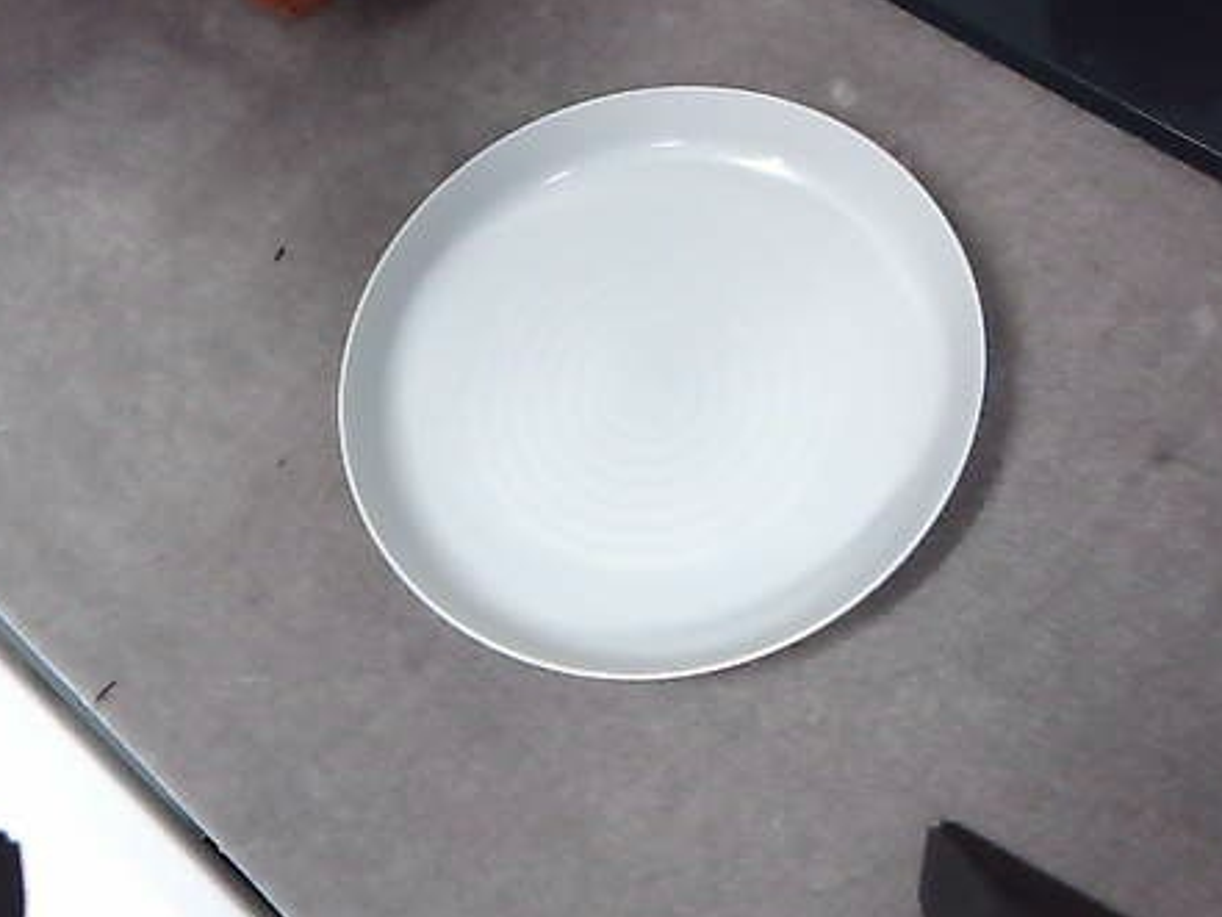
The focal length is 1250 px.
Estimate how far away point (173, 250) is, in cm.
44.1
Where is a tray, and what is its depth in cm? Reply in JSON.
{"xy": [1118, 31], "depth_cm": 36.4}
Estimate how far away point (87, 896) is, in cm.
38.0
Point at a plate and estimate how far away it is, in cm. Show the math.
Position in the image: (666, 378)
Endpoints: (339, 383), (985, 383)
Span in the image = 985 - 339 = 646 px
True span ≈ 18.6 cm
Depth = focal length · true span / span in the image = 1250 · 18.6 / 646 = 36.0 cm
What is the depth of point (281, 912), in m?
0.36
